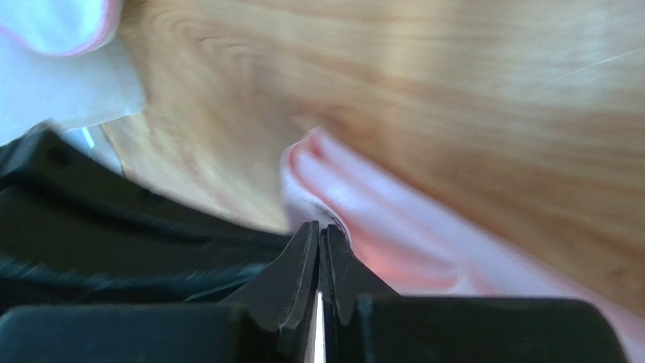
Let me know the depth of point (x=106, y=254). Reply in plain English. From the viewpoint of this photo, point (x=106, y=254) is 13.3 centimetres away.
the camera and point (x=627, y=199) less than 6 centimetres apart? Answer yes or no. no
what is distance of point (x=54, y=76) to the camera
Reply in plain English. Point (x=54, y=76) is at a depth of 30.3 centimetres.
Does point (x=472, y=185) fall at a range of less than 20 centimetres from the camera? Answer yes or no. yes
